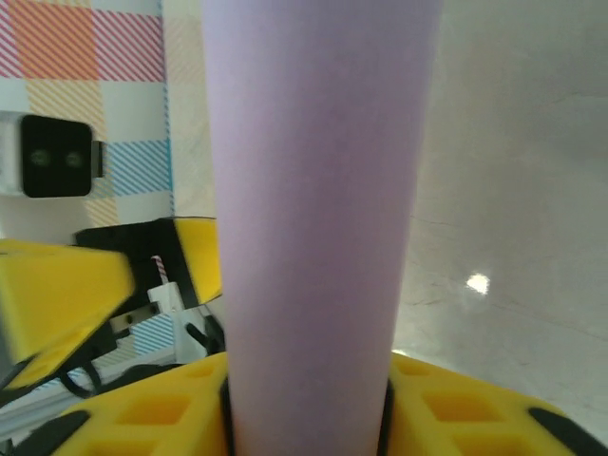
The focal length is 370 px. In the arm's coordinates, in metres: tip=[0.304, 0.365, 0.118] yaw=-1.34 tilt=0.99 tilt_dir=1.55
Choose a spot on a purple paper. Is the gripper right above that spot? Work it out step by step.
Purple paper: pixel (317, 83)
Where the gripper would land: (520, 277)
Offset right in the picture ≈ 0.028 m (as if seen from straight overhead; perspective puts the point's pixel left of the landing spot)
Offset up in the picture ≈ 0.062 m
Picture right, in the arm's axes = (cos(yaw), sin(yaw)) = (cos(-1.34), sin(-1.34)) = (0.229, -0.973)
Picture up, in the arm's axes = (-sin(yaw), cos(yaw)) = (0.973, 0.229)
Move = offset right · picture right + offset up · picture up = 0.028 · (0.229, -0.973) + 0.062 · (0.973, 0.229) = (0.067, -0.013) m
Target = tip + move = (0.304, 0.365) + (0.067, -0.013) = (0.371, 0.352) m
Distance to move = √(0.067² + (-0.013)²) = 0.068 m
Lined up (within 0.02 m)? 0.068 ≥ 0.02, so no
